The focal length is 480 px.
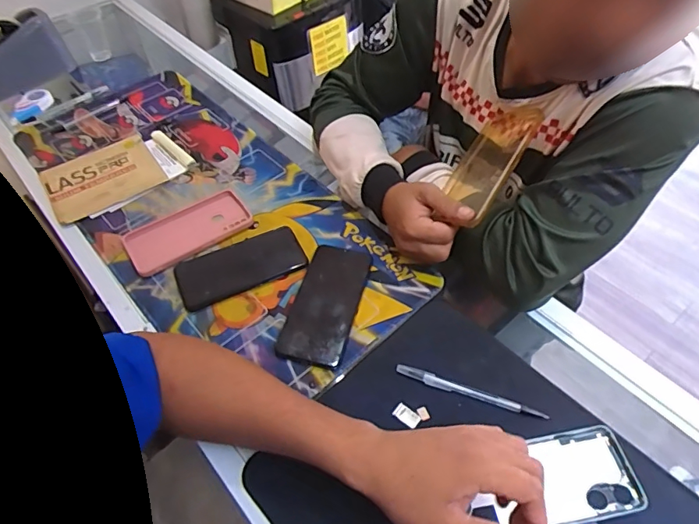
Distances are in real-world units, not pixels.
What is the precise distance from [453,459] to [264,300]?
29.8 cm

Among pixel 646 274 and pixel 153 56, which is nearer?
pixel 153 56

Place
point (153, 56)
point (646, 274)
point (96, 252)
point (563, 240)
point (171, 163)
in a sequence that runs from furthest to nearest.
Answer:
1. point (646, 274)
2. point (153, 56)
3. point (171, 163)
4. point (96, 252)
5. point (563, 240)

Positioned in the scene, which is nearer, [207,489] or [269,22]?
[269,22]

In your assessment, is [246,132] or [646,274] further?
[646,274]

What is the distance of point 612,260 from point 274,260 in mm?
1758

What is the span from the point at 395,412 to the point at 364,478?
0.12m

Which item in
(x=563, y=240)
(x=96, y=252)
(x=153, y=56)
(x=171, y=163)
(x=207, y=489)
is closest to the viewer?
(x=563, y=240)

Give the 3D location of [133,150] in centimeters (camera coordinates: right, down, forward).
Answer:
(-32.4, -16.7, 71.3)

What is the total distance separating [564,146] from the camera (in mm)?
522

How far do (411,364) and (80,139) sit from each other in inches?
23.80

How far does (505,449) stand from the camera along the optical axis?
0.37 metres

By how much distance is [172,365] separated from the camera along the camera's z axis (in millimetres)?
419

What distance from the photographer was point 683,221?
2.07 m

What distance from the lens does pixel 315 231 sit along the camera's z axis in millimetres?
635

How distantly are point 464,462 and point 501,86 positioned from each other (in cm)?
43.4

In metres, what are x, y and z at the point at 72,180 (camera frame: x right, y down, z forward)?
(-0.393, -0.116, 0.676)

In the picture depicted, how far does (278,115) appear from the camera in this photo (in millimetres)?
803

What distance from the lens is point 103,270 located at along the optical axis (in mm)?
591

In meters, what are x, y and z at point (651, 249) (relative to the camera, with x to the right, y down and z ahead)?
(1.239, -0.050, 1.951)

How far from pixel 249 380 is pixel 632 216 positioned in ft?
1.37

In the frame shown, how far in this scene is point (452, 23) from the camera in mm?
595

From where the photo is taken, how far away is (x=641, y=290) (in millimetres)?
1834
